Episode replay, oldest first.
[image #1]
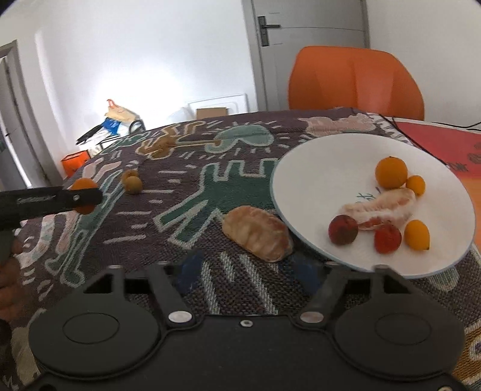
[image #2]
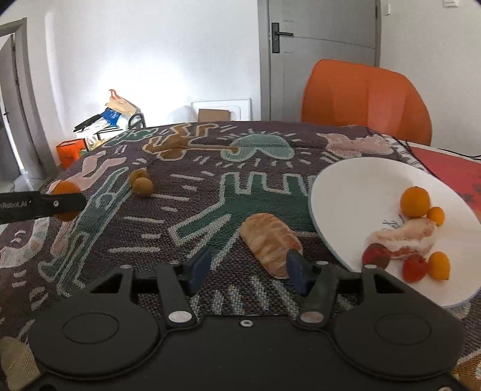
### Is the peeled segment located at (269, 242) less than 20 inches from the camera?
Yep

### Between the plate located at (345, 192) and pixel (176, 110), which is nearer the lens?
plate located at (345, 192)

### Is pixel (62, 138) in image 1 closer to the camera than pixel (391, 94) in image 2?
Nope

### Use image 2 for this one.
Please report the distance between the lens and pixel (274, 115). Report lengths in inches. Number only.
63.1

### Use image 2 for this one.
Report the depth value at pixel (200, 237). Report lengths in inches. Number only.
8.3

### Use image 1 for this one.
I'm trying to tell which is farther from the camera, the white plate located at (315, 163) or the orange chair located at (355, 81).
orange chair

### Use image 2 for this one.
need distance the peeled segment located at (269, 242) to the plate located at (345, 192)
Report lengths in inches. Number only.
4.3

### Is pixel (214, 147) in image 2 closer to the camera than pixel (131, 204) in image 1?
Nope

